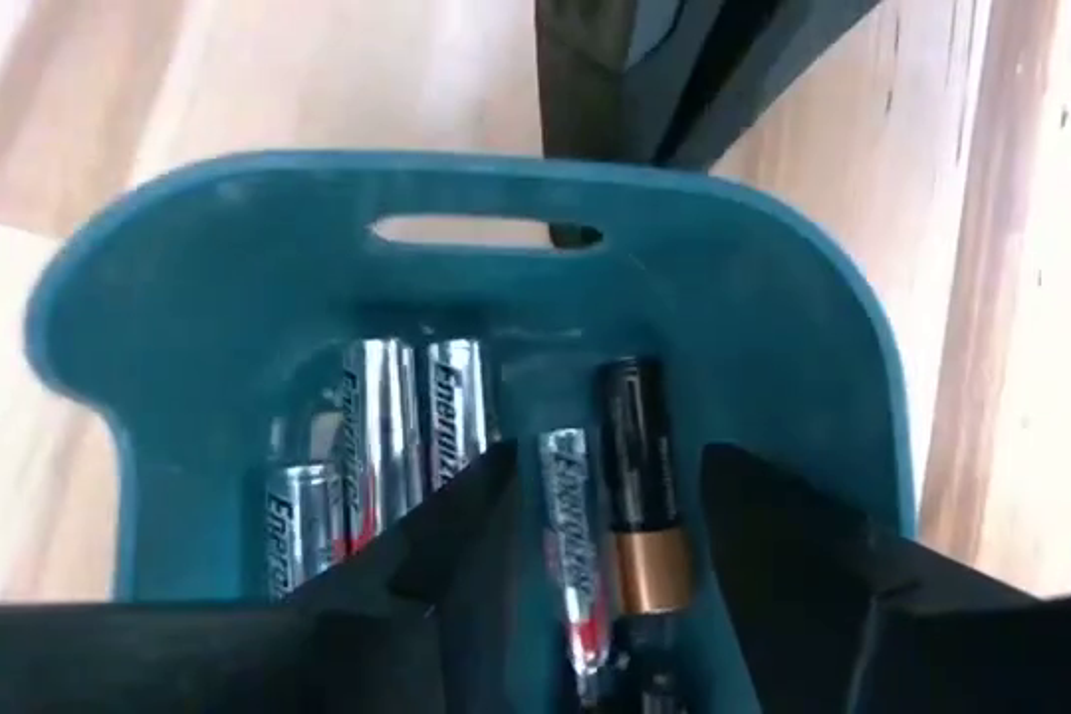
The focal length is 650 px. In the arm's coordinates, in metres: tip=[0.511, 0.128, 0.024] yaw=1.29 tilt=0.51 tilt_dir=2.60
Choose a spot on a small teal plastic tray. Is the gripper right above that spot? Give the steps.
Small teal plastic tray: pixel (135, 280)
Going straight down, the gripper lands at: (605, 467)
Error right in the picture ≈ -0.067 m
Error up in the picture ≈ 0.024 m
Picture right, in the arm's axes = (cos(yaw), sin(yaw)) = (cos(1.29), sin(1.29)) = (0.277, 0.961)
Picture up, in the arm's axes = (-sin(yaw), cos(yaw)) = (-0.961, 0.277)
Move = error right × picture right + error up × picture up = -0.067 × (0.277, 0.961) + 0.024 × (-0.961, 0.277) = (-0.042, -0.058) m
Goal = tip + move = (0.511, 0.128) + (-0.042, -0.058) = (0.469, 0.070) m
Length of the move = √((-0.042)² + (-0.058)²) = 0.072 m
Lined up (within 0.02 m)? 0.072 ≥ 0.02, so no
